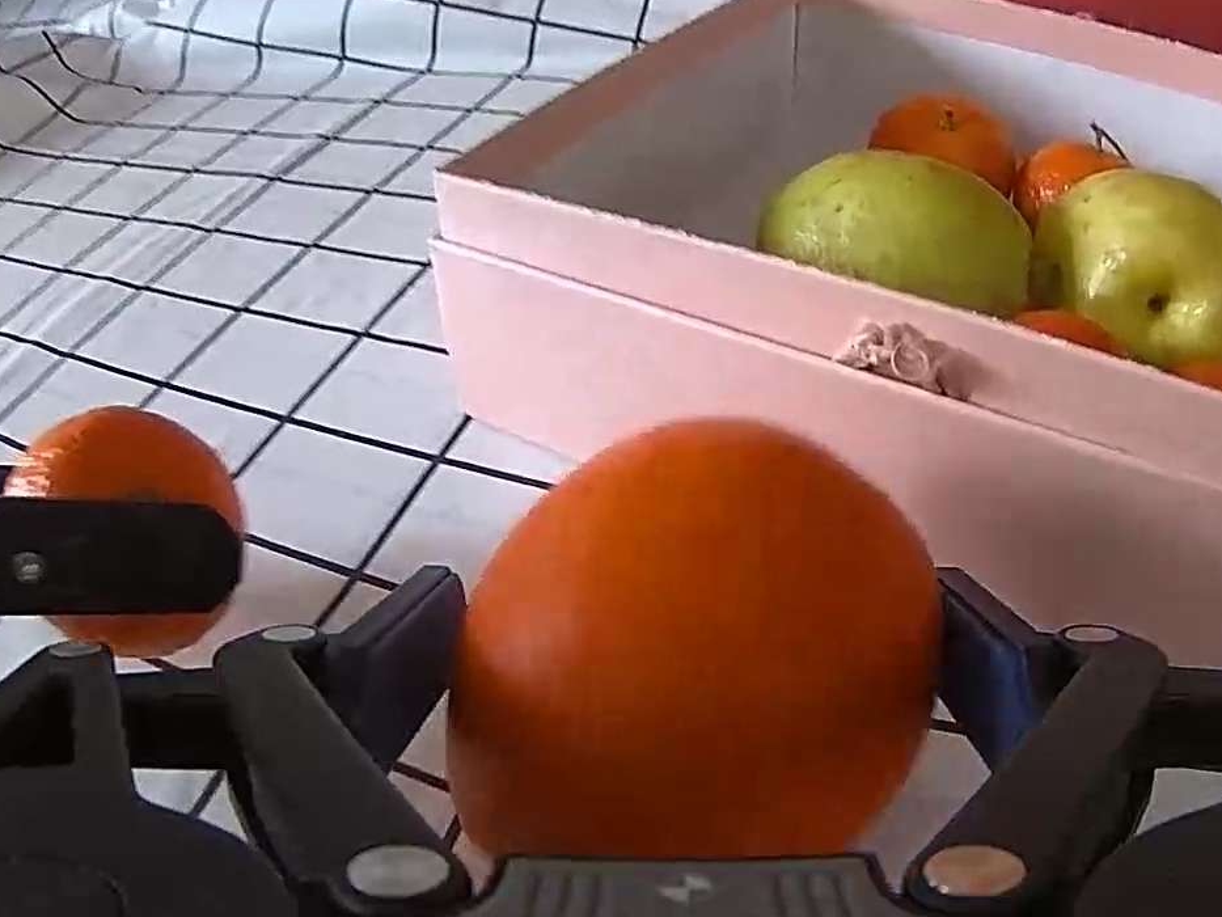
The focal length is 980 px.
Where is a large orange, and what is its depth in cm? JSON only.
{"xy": [696, 637], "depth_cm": 10.7}
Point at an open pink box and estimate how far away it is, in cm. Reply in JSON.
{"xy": [938, 440], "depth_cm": 17.2}
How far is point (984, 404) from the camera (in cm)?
16.5
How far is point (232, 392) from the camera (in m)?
0.253
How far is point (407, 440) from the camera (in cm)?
23.7
